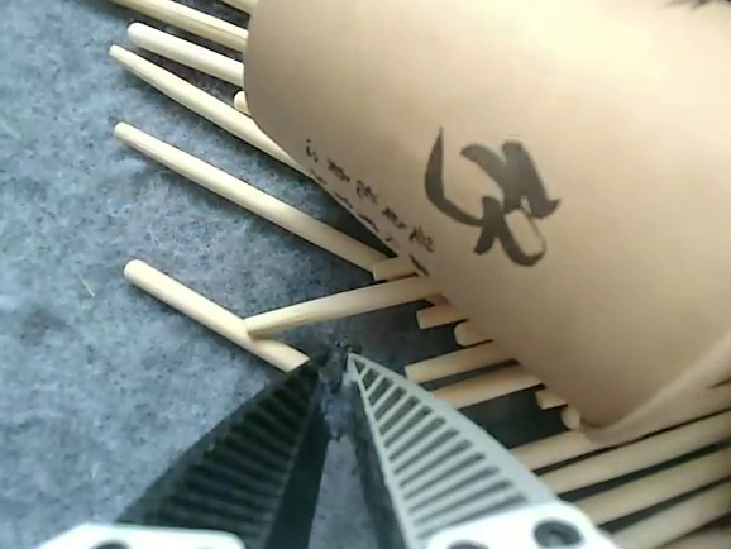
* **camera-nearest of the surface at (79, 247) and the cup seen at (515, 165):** The cup seen at (515, 165)
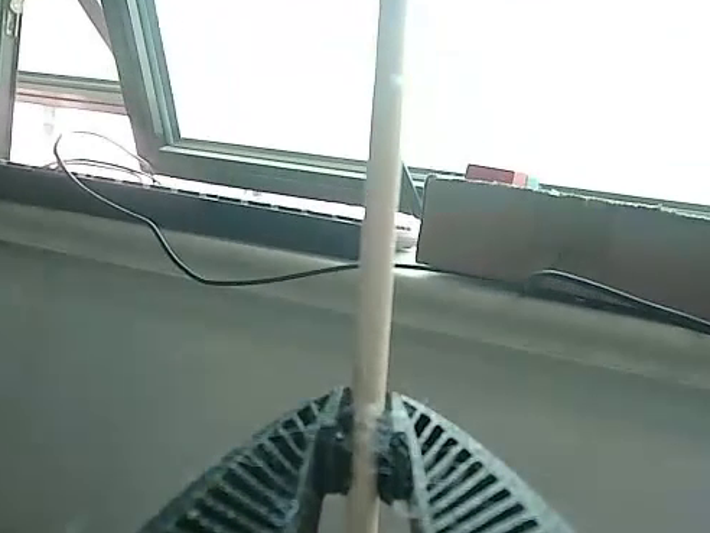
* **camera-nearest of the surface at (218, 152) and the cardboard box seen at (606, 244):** The cardboard box seen at (606, 244)
